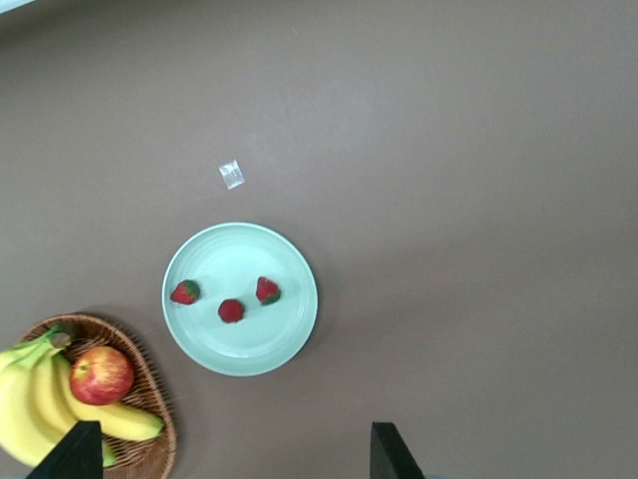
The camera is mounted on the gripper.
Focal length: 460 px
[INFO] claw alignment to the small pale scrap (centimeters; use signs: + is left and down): +3.6, -13.7
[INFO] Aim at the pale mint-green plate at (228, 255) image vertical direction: up
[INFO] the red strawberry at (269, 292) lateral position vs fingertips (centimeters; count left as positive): -1.3
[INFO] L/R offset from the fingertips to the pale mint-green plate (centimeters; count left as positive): +4.0
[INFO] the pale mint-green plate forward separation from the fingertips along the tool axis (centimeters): 42.7
